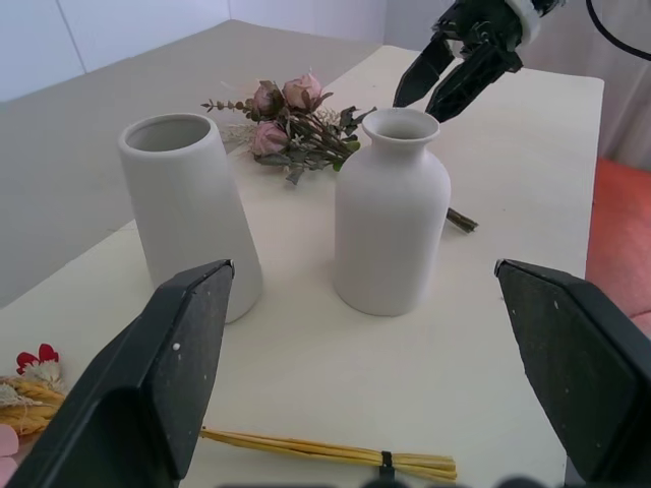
Checking: how far is the point at 215,325 from my camera right now, in inches?
Answer: 3.5 inches
What depth does the camera see the point at 592,313 at, in inches?
Answer: 2.7 inches
Tell me: the point at 411,453 or the point at 300,307, which is nearer the camera?
Answer: the point at 411,453
what is distance of the point at 406,178 to the camera
Use inches.
Answer: 9.5 inches
Quick check: how far is the point at 300,307 from the point at 438,367, in inches?
Answer: 4.4 inches
